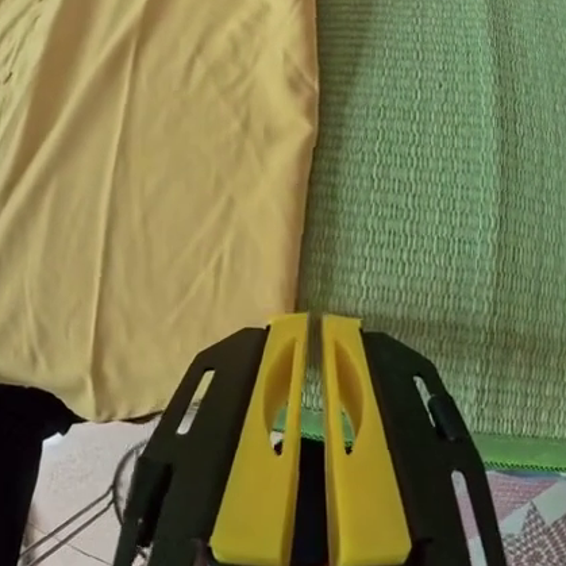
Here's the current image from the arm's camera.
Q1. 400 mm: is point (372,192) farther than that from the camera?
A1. No.

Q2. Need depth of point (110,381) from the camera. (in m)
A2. It's 0.242 m away.

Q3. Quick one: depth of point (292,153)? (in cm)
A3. The camera is 21.4 cm from point (292,153).

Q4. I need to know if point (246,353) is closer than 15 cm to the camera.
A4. Yes.

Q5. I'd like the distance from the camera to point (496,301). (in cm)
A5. It's 18.4 cm away.

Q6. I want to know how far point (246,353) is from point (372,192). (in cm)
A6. About 14.3 cm apart.

